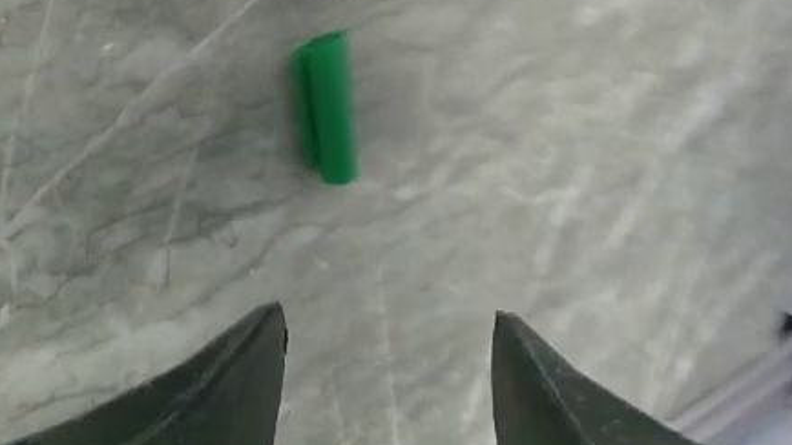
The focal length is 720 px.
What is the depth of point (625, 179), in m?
0.305
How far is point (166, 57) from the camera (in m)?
0.172
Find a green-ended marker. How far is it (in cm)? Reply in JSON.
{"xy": [320, 62], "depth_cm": 19.2}
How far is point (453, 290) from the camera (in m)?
0.265
